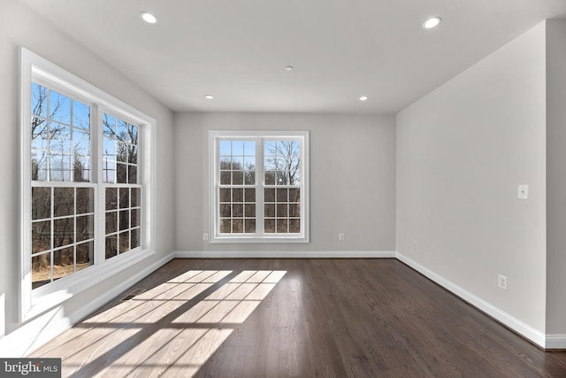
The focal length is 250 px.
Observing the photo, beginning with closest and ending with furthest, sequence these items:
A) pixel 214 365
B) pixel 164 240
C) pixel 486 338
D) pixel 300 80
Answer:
pixel 214 365
pixel 486 338
pixel 300 80
pixel 164 240

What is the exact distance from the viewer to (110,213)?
303 cm

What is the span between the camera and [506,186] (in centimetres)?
237

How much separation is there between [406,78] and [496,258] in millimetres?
2197

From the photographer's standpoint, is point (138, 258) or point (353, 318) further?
point (138, 258)

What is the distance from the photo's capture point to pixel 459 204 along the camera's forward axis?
2984 mm

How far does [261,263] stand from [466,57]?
3790 mm

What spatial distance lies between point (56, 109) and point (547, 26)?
4210 millimetres

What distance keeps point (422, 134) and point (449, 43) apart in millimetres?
1592

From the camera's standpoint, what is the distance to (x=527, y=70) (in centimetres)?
217

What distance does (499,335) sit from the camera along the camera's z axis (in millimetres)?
2199

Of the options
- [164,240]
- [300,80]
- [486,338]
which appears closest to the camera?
[486,338]

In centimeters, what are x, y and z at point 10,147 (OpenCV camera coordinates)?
(-193, -29, 180)

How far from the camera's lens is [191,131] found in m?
4.53

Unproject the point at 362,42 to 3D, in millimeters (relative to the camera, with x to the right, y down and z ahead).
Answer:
(725, -1344, 2334)

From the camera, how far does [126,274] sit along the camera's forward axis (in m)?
3.15

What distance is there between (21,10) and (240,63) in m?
1.69

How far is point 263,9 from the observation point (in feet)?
6.26

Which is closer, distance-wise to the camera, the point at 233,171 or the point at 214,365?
the point at 214,365

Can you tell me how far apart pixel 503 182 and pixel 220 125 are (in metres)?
3.98

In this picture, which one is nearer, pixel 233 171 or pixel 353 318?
pixel 353 318

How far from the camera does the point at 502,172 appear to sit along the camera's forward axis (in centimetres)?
241

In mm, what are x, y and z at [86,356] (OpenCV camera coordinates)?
(-1470, 1249, 1904)
